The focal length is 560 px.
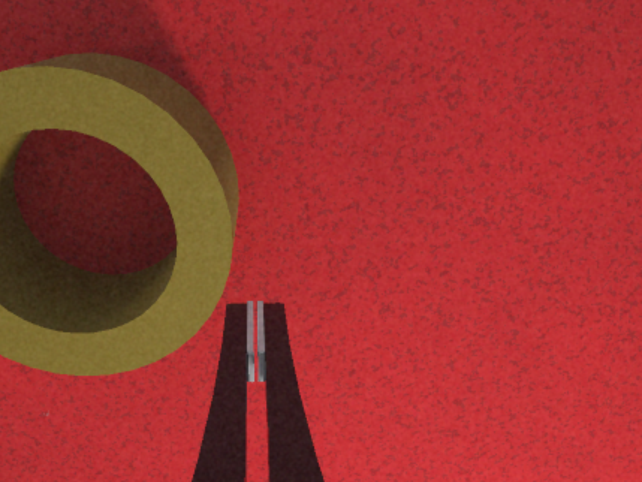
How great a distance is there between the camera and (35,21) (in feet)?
0.649

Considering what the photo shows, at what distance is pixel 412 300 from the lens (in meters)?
0.260

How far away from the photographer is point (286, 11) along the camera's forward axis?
0.675 ft

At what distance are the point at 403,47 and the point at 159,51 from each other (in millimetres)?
93

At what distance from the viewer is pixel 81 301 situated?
0.217m

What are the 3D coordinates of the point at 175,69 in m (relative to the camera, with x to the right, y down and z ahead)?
(-0.056, -0.066, 0.210)

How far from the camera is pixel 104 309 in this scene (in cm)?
21.4

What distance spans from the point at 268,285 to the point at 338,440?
9.6cm

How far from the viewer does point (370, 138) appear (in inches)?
8.98

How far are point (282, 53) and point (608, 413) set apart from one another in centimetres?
23.7

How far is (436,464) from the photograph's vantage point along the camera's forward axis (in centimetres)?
30.1

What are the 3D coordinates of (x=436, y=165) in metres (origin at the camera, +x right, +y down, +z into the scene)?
(0.047, -0.031, 0.235)

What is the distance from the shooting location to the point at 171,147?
17.4 cm

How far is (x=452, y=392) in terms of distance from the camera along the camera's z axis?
28.3 cm

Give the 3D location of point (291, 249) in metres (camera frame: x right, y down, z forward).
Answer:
(-0.014, 0.004, 0.244)
